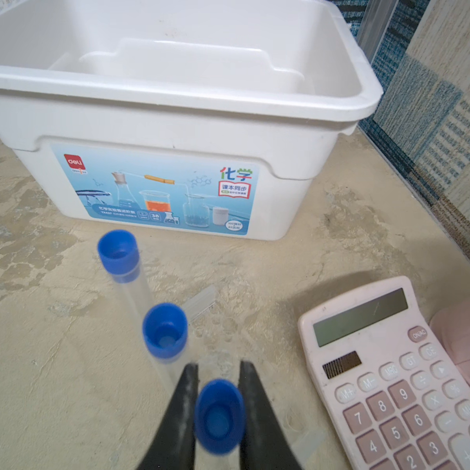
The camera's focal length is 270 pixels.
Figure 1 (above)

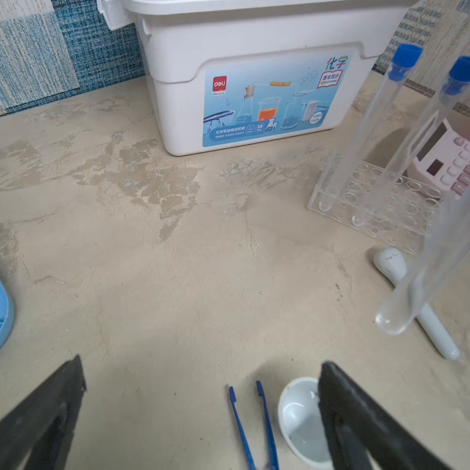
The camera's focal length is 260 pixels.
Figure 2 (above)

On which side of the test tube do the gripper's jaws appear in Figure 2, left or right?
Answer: left
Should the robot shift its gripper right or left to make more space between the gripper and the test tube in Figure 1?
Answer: right
